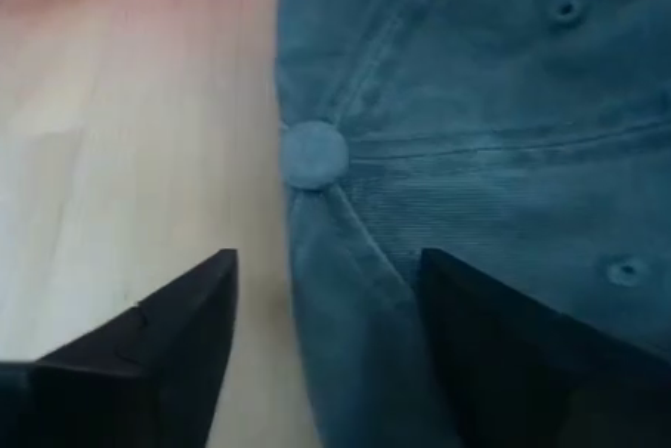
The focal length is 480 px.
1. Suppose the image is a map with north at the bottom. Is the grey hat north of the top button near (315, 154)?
No.
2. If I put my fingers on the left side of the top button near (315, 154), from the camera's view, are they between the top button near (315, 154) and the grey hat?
No.
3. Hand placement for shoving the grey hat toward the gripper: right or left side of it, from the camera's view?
Right.
